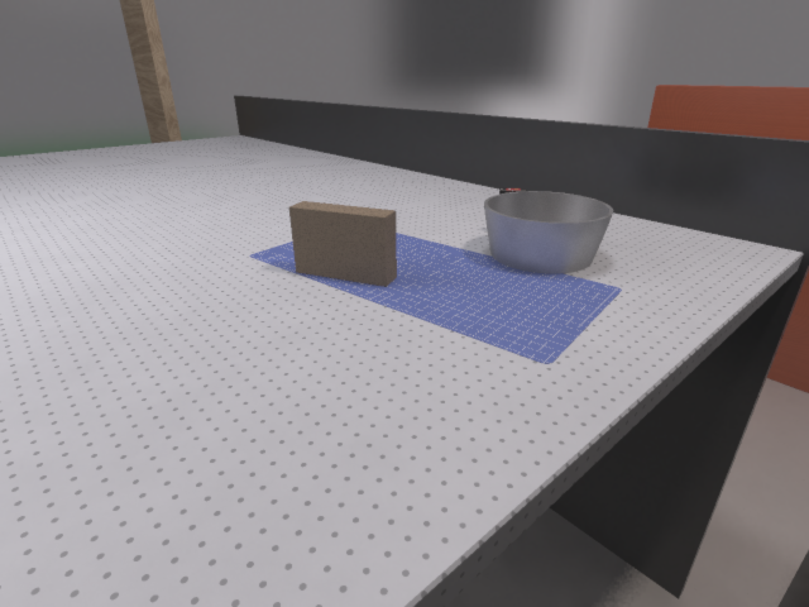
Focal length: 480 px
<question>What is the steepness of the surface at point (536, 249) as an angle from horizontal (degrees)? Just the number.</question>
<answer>78</answer>
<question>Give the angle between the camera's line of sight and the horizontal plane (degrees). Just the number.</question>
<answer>26</answer>
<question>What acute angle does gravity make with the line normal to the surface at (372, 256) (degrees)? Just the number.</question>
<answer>90</answer>
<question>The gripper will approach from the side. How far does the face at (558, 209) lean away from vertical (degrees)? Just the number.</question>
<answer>11</answer>
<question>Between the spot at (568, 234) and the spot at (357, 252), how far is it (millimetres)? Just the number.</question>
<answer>253</answer>
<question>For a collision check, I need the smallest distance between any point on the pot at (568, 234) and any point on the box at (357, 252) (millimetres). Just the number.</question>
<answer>132</answer>
